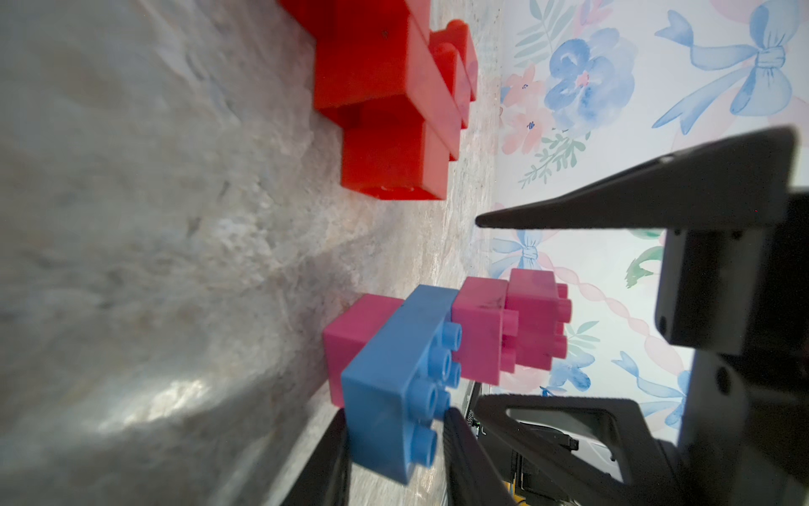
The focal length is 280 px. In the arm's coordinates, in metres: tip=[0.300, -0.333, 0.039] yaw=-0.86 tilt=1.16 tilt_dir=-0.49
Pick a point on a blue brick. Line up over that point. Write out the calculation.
Blue brick: pixel (394, 386)
Spot straight below the gripper: (341, 399)
Error right in the image ~ -0.019 m (measured in the arm's xy plane; from this camera angle, the point appears right of the landing spot)
Error up in the image ~ 0.023 m
Image right, in the arm's axes = (cos(yaw), sin(yaw)) = (cos(-0.86), sin(-0.86)) = (0.652, -0.758)
Image up, in the arm's axes = (-sin(yaw), cos(yaw)) = (0.758, 0.652)
Move = error right * image right + error up * image up = -0.019 * (0.652, -0.758) + 0.023 * (0.758, 0.652) = (0.005, 0.029) m
Goal = tip + move = (0.300, -0.333) + (0.005, 0.029) = (0.305, -0.304) m
Length of the move = sqrt(0.005**2 + 0.029**2) = 0.029 m
Lined up before moving (within 0.02 m)? 0.029 >= 0.02, so no
